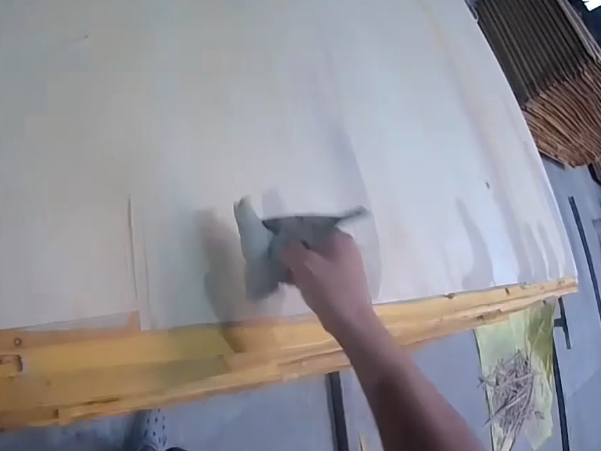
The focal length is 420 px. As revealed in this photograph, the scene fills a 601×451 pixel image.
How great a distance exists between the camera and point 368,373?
0.38 meters

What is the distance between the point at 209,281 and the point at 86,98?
0.28 m

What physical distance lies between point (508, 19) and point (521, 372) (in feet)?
8.93

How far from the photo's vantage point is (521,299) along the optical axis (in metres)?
0.86

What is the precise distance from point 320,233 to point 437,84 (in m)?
0.71

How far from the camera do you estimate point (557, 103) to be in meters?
2.93

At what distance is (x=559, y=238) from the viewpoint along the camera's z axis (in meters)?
1.06

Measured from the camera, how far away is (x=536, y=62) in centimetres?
266.1

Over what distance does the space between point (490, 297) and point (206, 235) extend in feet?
1.89

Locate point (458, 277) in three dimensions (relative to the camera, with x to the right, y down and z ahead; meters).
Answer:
(0.288, 0.091, 0.728)

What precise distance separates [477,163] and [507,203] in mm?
132

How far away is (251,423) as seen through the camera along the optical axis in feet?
4.77

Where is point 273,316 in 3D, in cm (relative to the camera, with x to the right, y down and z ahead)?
(-3.3, 10.9, 50.4)

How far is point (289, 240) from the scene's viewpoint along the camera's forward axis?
451mm

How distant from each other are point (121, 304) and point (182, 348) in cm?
8.4

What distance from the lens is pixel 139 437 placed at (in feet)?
3.84

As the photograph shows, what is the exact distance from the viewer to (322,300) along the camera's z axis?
1.283 feet

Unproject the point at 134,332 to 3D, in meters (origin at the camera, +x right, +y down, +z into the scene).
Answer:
(-0.176, 0.109, 0.410)
